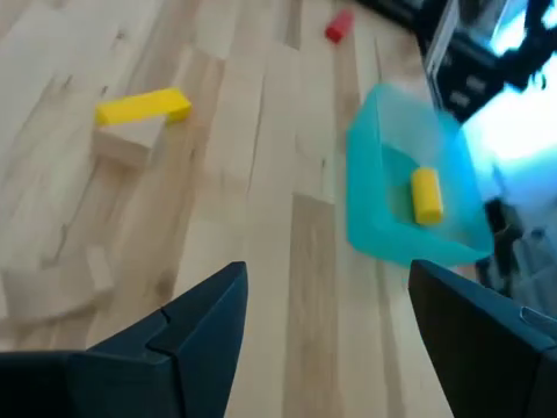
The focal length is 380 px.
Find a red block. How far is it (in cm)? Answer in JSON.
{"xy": [338, 29], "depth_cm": 53.6}
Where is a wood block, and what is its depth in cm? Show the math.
Position in the image: (123, 143)
Opposite edges: (105, 126), (155, 144)
Size in the image = √((155 − 105)² + (144 − 126)²) = 53 px
Real size ≈ 3.6 cm
Depth = focal length × real size ÷ size in the image = 380 × 3.6 ÷ 53 = 25.8 cm
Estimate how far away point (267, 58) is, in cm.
44.7
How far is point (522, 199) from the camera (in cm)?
225.4
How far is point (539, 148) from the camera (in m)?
2.654
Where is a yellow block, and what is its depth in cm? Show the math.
Position in the image: (163, 102)
Opposite edges: (96, 108), (190, 104)
Size in the image = √((190 − 96)² + (108 − 104)²) = 94 px
Real size ≈ 7.6 cm
Depth = focal length × real size ÷ size in the image = 380 × 7.6 ÷ 94 = 30.7 cm
